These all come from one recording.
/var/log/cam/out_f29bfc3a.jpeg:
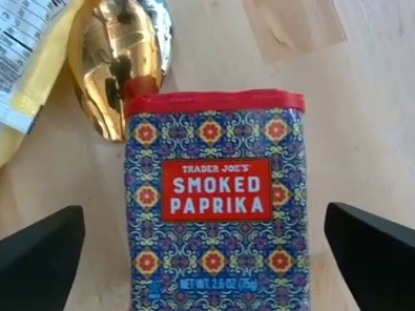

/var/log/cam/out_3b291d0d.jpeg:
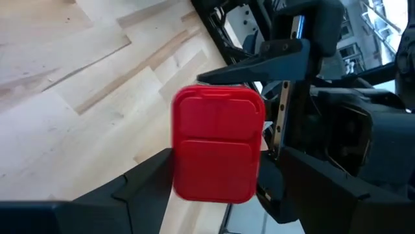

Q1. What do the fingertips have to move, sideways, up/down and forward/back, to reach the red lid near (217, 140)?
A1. 0.2 inches to the left, then 0.3 inches up, then 0.0 inches back

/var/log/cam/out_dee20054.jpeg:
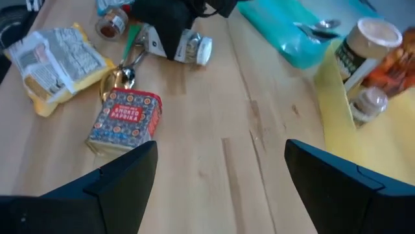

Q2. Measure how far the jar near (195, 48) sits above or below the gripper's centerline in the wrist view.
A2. 1.5 inches up

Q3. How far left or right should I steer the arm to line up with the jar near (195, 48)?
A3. 1.2 inches to the left

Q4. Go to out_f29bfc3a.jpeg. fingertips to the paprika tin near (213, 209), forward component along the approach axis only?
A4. about 0.2 inches

